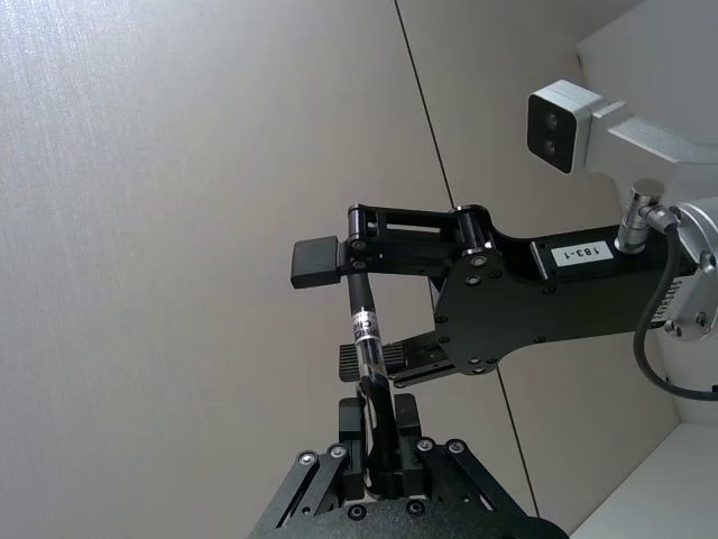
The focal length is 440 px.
The spot at (374,372) closer than 13 cm to the lens? -> no
Now determine: the spot at (395,349) or the spot at (29,186), which is farther from the camera? Answer in a sentence. -> Between the spot at (395,349) and the spot at (29,186), the more distant from the lens is the spot at (29,186).
Order the spot at (54,190) and the spot at (607,249) by distance to the camera: which is closest? Answer in a sentence. -> Of the spot at (54,190) and the spot at (607,249), the one in front from the camera's view is the spot at (607,249).
Which of the spot at (684,422) and the spot at (219,139) is at the greater distance from the camera? Answer in a sentence. -> Of the spot at (684,422) and the spot at (219,139), the one sitting further away is the spot at (684,422).
Distance between the spot at (219,139) and the spot at (684,422) please
Answer in a sentence. -> The spot at (684,422) lies at a distance from the spot at (219,139) of about 87.5 cm.
